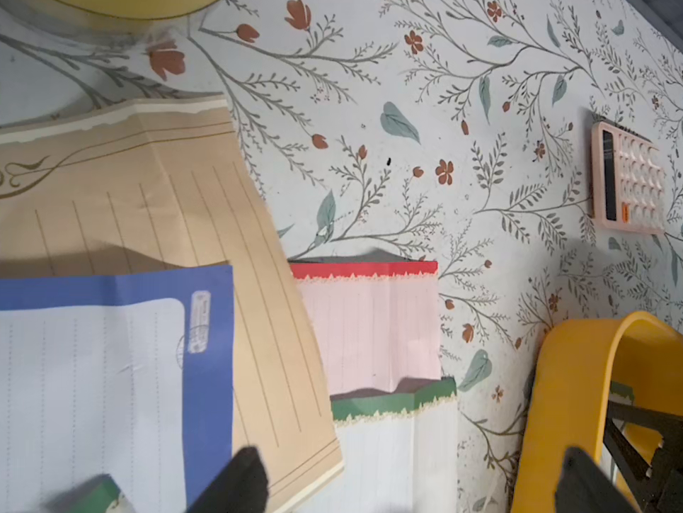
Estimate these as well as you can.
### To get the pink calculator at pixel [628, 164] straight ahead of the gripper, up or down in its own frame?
Move the gripper down.

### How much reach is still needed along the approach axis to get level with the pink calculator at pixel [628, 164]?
13.5 in more.

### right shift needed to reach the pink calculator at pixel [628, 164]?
yes

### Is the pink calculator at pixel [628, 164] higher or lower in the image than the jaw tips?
In the image, the pink calculator at pixel [628, 164] appears higher than the jaw tips.

